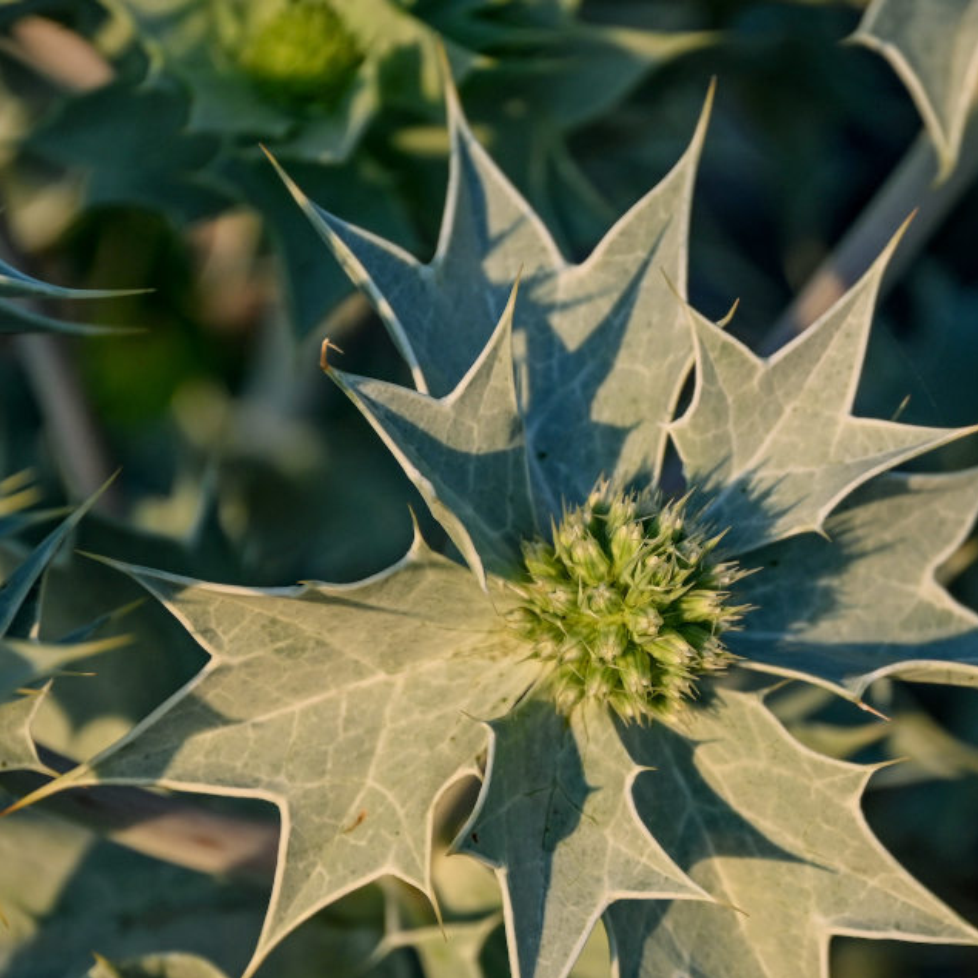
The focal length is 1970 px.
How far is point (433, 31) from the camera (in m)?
0.202
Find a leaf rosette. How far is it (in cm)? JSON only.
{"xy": [596, 616], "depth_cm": 16.6}
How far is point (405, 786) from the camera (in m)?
0.165
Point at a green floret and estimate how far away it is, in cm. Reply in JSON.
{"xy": [627, 606], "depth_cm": 16.5}
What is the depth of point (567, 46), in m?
0.223
